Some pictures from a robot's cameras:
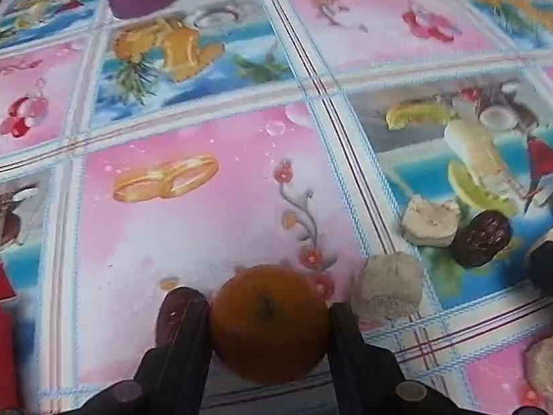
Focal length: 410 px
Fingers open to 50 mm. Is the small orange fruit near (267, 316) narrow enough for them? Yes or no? Yes.
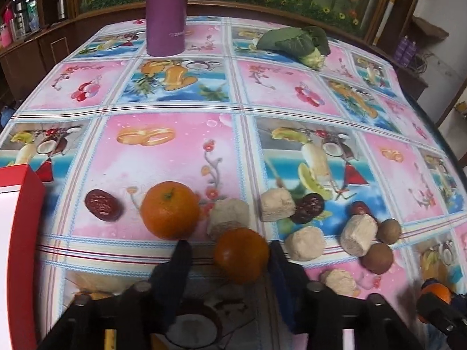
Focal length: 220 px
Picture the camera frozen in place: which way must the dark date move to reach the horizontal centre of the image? Right.
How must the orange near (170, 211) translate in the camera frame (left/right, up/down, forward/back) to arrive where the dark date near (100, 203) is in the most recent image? 52 mm to the left / 3 mm up / 9 mm forward.
